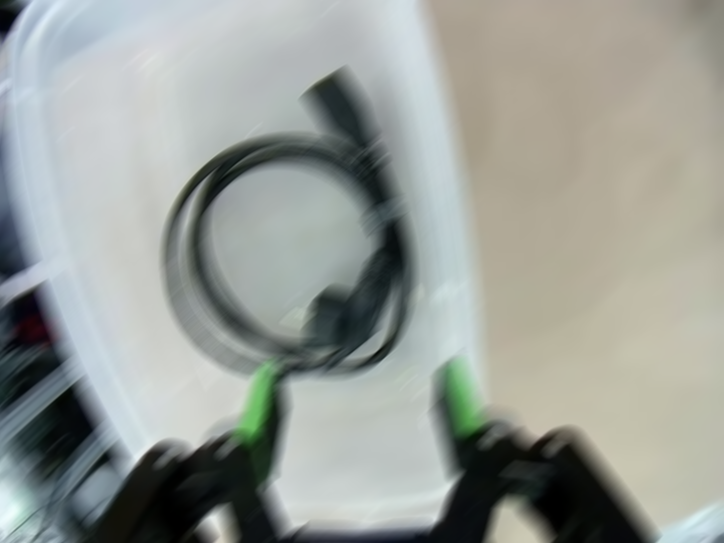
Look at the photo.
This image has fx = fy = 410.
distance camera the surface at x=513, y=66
22.3 cm

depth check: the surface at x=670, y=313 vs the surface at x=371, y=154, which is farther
The surface at x=670, y=313

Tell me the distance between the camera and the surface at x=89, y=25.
16.8 cm

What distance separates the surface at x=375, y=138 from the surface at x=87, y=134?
18.3 cm

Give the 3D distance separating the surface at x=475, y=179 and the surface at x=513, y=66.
7.9 cm

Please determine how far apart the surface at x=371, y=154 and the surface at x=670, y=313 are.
26.1 cm

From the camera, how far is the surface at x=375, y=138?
23.9 cm

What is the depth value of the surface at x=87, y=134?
20.6 cm

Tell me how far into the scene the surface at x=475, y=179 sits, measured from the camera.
24.9 cm

